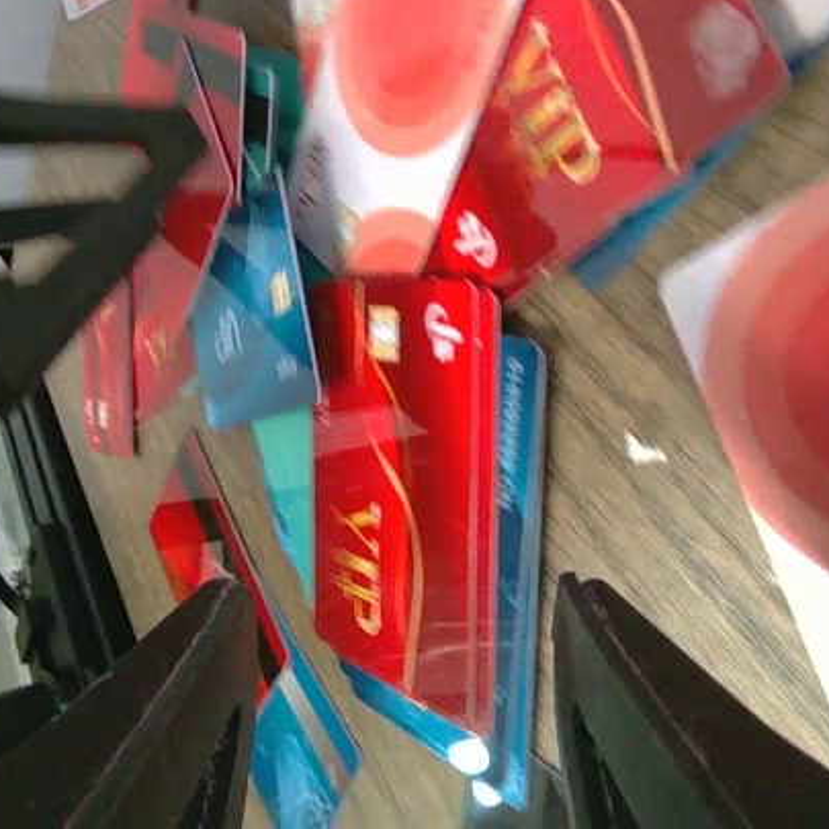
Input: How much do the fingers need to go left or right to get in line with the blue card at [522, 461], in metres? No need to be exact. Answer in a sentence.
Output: The side-to-side move that centers the gripper on the blue card at [522, 461] is 0.02 m to the right.
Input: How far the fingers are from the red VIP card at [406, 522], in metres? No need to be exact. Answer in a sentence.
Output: From the end effector fingertips to the red VIP card at [406, 522] it is 0.07 m.
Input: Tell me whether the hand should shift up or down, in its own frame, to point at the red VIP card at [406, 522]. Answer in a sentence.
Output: To aim directly at the red VIP card at [406, 522], the end effector must shift, in its own frame, down.
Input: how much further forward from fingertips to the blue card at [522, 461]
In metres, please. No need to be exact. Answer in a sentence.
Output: Along the tool axis, the blue card at [522, 461] sits beyond the tool tip by 0.05 m.
